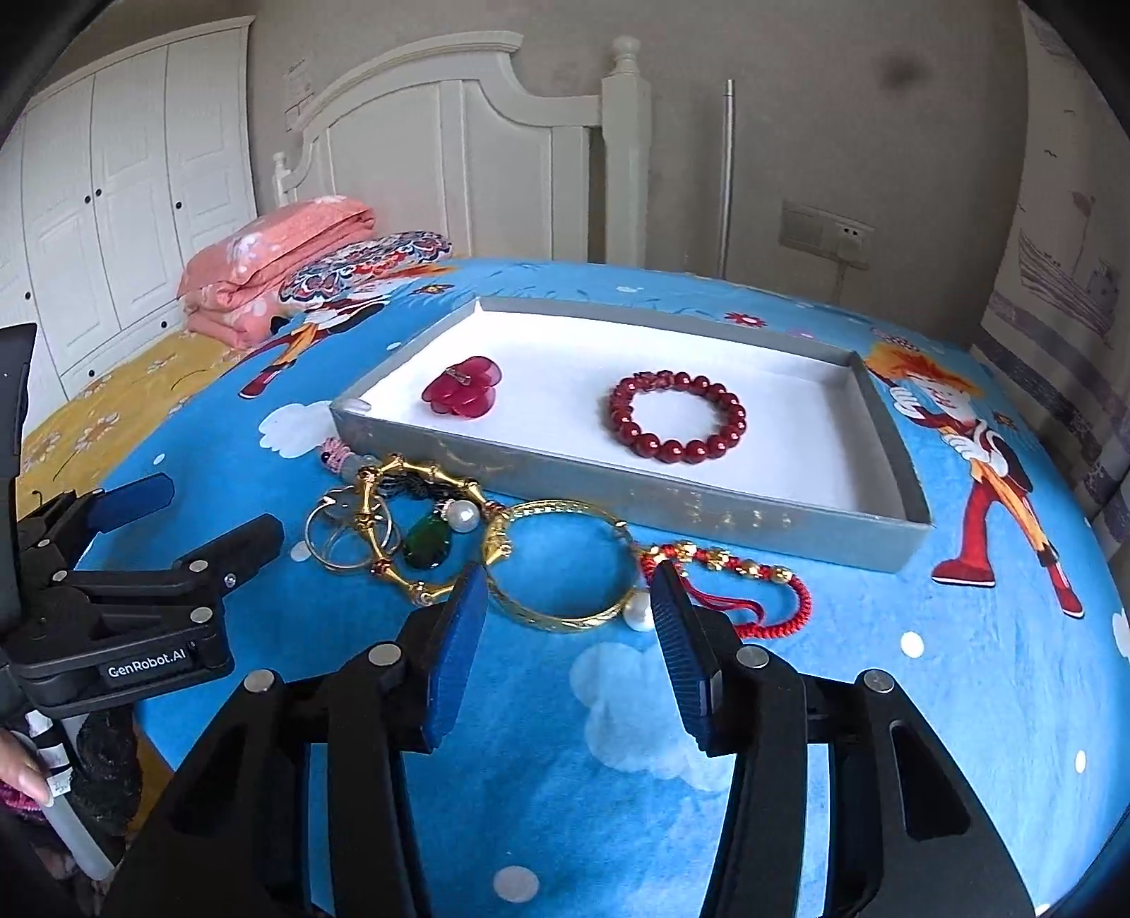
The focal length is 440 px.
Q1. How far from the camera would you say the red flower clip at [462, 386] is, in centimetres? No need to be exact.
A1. The red flower clip at [462, 386] sits about 23 centimetres away.

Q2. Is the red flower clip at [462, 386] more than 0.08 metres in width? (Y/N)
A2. N

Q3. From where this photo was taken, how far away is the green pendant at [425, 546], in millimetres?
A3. The camera is 168 millimetres from the green pendant at [425, 546].

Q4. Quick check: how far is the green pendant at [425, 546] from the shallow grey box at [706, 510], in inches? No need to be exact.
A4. Somewhere around 4 inches.

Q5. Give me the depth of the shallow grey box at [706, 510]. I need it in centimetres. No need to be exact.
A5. It's about 16 centimetres away.

